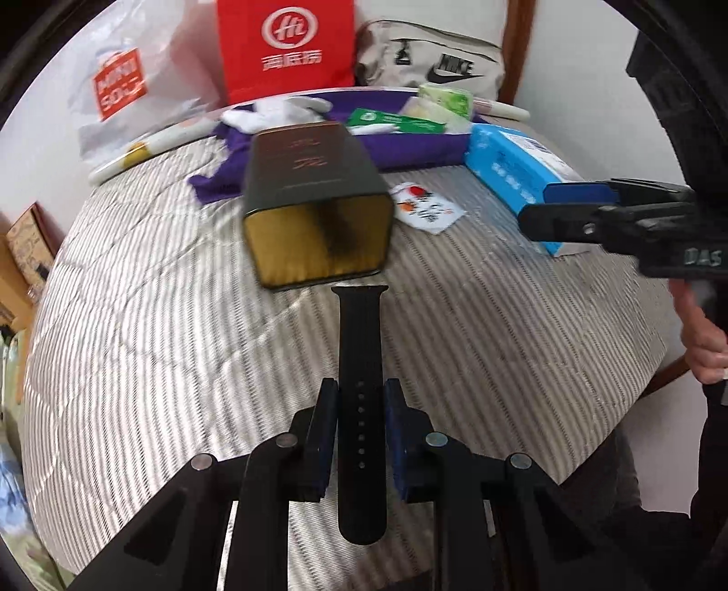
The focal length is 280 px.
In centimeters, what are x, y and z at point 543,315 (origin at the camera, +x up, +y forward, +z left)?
(0.0, 17.1, -13.3)

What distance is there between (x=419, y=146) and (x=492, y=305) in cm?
17.4

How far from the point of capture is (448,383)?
144mm

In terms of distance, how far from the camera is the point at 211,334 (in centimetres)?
15.1

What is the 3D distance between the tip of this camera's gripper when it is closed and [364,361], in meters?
0.013

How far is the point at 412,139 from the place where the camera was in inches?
9.02

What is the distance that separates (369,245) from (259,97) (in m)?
0.424

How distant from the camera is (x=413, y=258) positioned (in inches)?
7.45

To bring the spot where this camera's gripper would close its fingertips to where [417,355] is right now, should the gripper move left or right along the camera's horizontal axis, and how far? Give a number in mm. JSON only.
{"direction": "right", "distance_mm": 33}

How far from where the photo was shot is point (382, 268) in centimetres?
17.8

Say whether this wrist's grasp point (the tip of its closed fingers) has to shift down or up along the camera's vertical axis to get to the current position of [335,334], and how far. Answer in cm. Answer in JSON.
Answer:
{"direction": "up", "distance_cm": 2.4}

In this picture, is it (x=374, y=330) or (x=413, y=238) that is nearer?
(x=374, y=330)

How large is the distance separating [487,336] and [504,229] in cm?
11.8

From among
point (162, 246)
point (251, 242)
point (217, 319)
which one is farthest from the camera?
point (162, 246)

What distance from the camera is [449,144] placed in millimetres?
244

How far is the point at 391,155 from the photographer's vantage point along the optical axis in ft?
0.766

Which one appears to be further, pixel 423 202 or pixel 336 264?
pixel 423 202

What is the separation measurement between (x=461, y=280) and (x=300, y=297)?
108 mm

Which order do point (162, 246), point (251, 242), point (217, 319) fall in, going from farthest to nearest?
point (162, 246) → point (217, 319) → point (251, 242)

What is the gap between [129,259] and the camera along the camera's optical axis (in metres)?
0.183

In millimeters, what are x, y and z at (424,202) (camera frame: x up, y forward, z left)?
(95, 217, -54)

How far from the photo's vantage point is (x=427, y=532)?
0.335ft

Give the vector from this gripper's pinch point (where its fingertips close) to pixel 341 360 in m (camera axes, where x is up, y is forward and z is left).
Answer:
(0.013, 0.003, 0.008)

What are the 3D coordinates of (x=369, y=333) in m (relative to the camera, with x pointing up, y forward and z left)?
(-0.009, 0.141, -0.005)

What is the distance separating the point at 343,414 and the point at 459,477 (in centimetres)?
6.4

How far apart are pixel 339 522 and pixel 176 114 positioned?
502 mm

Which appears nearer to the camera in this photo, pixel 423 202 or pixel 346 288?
pixel 346 288
